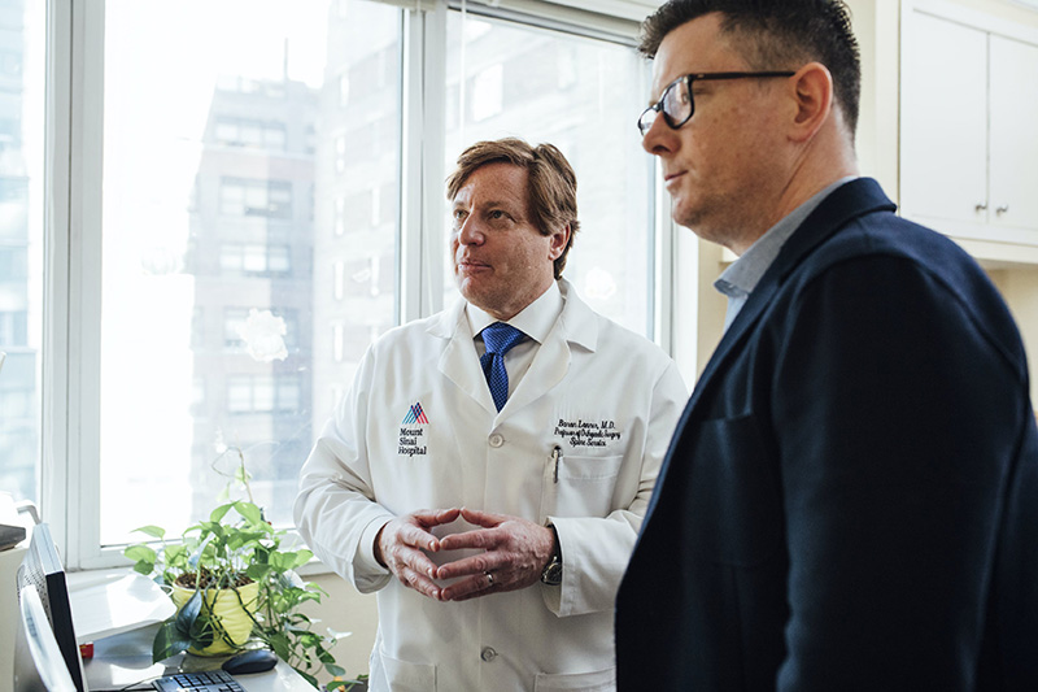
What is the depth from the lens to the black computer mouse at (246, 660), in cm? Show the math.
Edges: (221, 666), (278, 659)
Actual size parallel to the image plane ≈ 10.2 cm
Size in the image = sqrt((278 - 221)^2 + (666 - 659)^2) = 57 px
Focal length ≈ 830 px
Depth = focal length * actual size / size in the image = 830 * 10.2 / 57 = 148.5 cm
